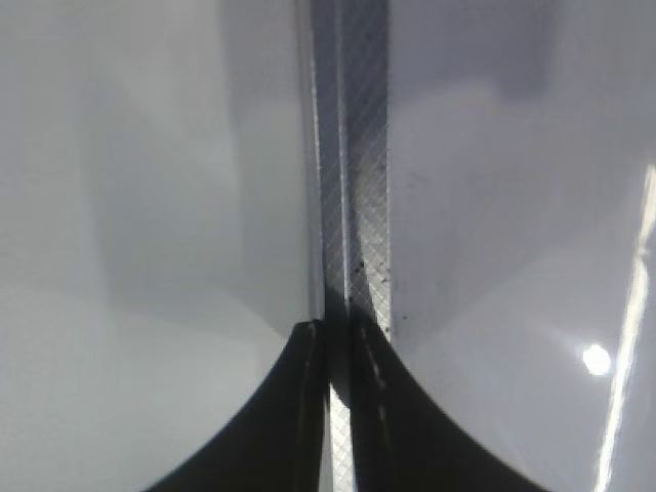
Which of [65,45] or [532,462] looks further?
[532,462]

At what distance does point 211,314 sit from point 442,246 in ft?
0.184

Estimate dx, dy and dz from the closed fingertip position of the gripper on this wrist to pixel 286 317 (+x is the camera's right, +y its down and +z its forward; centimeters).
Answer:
(-1.2, -1.0, 0.3)

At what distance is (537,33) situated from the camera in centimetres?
10.2

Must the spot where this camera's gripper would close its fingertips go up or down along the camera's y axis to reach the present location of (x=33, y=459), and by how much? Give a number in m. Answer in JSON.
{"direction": "down", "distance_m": 0.024}

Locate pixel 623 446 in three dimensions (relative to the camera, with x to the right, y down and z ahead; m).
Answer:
(0.085, 0.063, 0.146)

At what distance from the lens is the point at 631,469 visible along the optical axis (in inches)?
6.03

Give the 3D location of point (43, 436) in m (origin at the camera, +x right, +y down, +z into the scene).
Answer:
(-0.068, 0.050, 0.122)

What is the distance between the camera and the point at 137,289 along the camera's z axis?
11.5cm

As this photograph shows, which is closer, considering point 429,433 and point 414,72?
point 429,433

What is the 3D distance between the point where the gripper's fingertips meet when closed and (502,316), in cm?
4.1

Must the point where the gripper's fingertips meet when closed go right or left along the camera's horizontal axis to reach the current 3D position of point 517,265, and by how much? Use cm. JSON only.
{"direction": "right", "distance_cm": 4.1}

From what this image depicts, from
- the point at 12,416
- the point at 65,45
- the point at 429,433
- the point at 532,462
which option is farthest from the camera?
the point at 532,462

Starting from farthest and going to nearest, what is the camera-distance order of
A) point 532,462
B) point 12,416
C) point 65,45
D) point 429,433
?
point 532,462
point 12,416
point 65,45
point 429,433

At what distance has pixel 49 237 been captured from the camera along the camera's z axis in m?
0.108

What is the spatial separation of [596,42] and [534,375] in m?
0.080

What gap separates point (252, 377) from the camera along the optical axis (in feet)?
0.417

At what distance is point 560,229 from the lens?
0.380 ft

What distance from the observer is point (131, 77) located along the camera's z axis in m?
0.101

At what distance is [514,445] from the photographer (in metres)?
0.139

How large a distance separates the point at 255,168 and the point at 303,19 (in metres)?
0.032

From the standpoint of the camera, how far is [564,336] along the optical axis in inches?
4.97

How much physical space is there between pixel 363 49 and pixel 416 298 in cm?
5.5

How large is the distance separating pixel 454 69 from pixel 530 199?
0.034 metres

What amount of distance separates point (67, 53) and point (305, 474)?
0.087 m

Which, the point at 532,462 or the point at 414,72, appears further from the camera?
the point at 532,462

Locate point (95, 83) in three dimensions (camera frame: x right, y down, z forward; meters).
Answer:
(-0.046, -0.029, 0.101)
